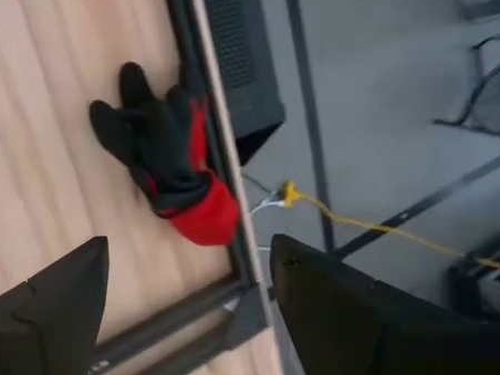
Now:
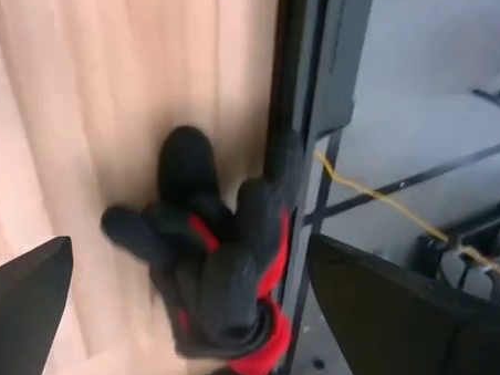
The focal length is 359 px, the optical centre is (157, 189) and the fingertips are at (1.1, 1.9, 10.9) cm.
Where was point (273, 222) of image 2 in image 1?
[188, 102]
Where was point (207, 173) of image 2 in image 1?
[145, 86]
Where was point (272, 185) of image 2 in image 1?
[184, 89]
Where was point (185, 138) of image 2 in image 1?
[129, 67]
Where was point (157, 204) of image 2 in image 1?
[122, 108]
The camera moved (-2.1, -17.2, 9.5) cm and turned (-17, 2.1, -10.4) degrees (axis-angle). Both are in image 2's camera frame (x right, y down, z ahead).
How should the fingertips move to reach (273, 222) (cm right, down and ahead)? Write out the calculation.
In image 1: (188, 102)
Lens distortion: small
Corrected for the turn = (188, 102) rotated by (17, -2.1, 10.4) degrees = (205, -15)
Parallax in y = -15 - 222 = -237 px
Pixels from centre = -15 - 189 = -204 px
Depth = (focal length * move down - pixels from centre * move ahead) / parallax = (359 * (-17.2) - (-204) * 9.5) / (-237) = (-6174.8 - (-1938)) / (-237) = -4236.8 / (-237) = 17.9 cm
Right of the camera = (x - centre x) * depth / focal length = (273 - 157) * 17.9 / 359 = 5.8 cm
Down from the camera = (y - centre y) * depth / focal length = (222 - 189) * 17.9 / 359 = 1.6 cm
Offset = (right, down, depth) - fingertips = (5.8, 1.6, 17.9) - (1.1, 1.9, 10.9) = (4.7, -0.3, 7.0) cm
If I closed now, would that point be between the fingertips? no
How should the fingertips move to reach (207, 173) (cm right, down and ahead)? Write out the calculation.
In image 1: (145, 86)
Lens distortion: small
Corrected for the turn = (145, 86) rotated by (17, -2.1, 10.4) degrees = (161, -46)
Parallax in y = -46 - 173 = -219 px
Pixels from centre = -46 - 189 = -235 px
Depth = (focal length * move down - pixels from centre * move ahead) / parallax = (359 * (-17.2) - (-235) * 9.5) / (-219) = (-6174.8 - (-2232.5)) / (-219) = -3942.3 / (-219) = 18.0 cm
Right of the camera = (x - centre x) * depth / focal length = (207 - 157) * 18.0 / 359 = 2.5 cm
Down from the camera = (y - centre y) * depth / focal length = (173 - 189) * 18.0 / 359 = -0.8 cm
Offset = (right, down, depth) - fingertips = (2.5, -0.8, 18.0) - (1.1, 1.9, 10.9) = (1.4, -2.7, 7.1) cm
If I closed now, would that point be between the fingertips? no
